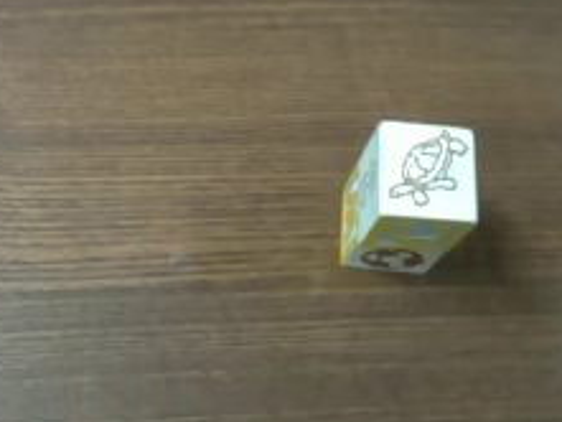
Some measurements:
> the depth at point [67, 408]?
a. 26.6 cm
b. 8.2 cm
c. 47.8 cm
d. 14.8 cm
a. 26.6 cm
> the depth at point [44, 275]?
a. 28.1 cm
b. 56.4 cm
a. 28.1 cm
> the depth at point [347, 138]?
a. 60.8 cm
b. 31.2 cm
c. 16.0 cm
b. 31.2 cm
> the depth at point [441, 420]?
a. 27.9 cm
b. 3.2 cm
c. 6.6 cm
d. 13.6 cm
a. 27.9 cm
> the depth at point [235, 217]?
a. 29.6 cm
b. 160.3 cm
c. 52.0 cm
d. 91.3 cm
a. 29.6 cm
